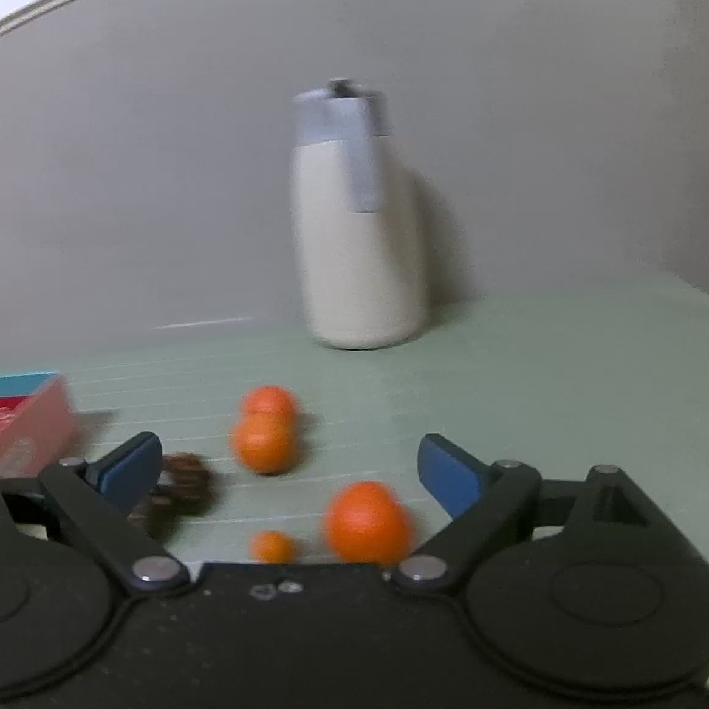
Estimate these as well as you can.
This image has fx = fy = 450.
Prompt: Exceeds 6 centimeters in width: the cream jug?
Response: Yes.

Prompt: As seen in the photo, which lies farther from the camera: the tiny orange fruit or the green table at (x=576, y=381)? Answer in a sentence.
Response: That's the green table.

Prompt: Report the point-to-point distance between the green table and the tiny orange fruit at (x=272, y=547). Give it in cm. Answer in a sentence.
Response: I get 28.3 centimeters.

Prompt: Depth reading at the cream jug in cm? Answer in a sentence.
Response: The camera is 44.0 centimeters from the cream jug.

